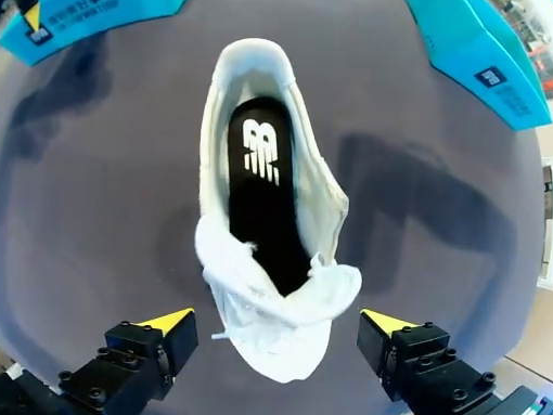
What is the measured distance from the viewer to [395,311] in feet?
0.808

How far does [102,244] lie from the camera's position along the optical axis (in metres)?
0.201

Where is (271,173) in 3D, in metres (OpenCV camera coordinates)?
(-0.004, -0.028, 0.185)

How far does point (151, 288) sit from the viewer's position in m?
0.209

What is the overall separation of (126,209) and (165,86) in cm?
14.6

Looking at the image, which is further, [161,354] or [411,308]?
[411,308]

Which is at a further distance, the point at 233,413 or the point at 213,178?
the point at 233,413

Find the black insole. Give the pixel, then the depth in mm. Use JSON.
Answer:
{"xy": [261, 186], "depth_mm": 185}

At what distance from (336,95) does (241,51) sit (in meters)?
0.163

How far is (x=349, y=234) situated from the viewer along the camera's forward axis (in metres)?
0.239

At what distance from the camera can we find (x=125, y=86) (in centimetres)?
20.7

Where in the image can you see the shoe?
(280,327)

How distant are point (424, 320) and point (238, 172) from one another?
1.055 feet

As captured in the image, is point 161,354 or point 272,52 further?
point 272,52

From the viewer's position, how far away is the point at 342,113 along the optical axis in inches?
9.49

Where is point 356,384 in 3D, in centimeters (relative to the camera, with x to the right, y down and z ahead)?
(11.4, 24.7, 23.7)

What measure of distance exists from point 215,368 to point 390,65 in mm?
468

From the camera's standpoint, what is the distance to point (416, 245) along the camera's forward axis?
252 mm

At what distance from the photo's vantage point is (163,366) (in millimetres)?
66
